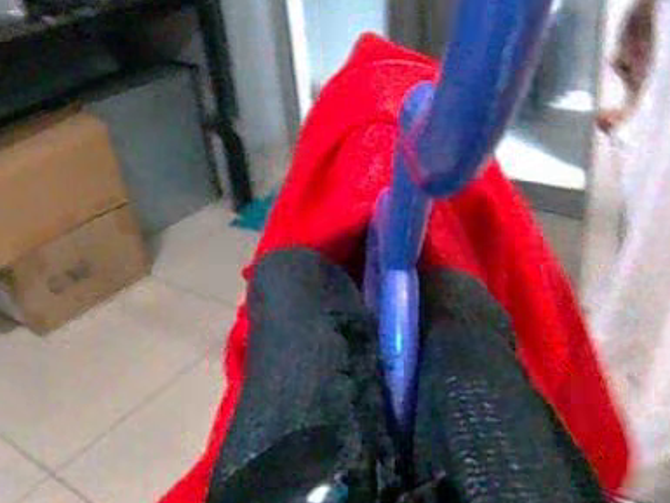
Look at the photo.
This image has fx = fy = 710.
The point at (404, 199) appears at a camera distance of 6.9 centimetres.
The point at (307, 157) and the point at (322, 317) are 4.7 centimetres apart.
The point at (643, 300) has a depth from the camera of 80.1 centimetres.
The point at (321, 413) lies at roughly 6.1 centimetres from the camera.
The point at (322, 317) has a depth from the camera of 7.3 centimetres.
The point at (307, 157) appears at a camera distance of 11.4 centimetres.
From the lens, the point at (315, 272) is about 8.1 centimetres away.
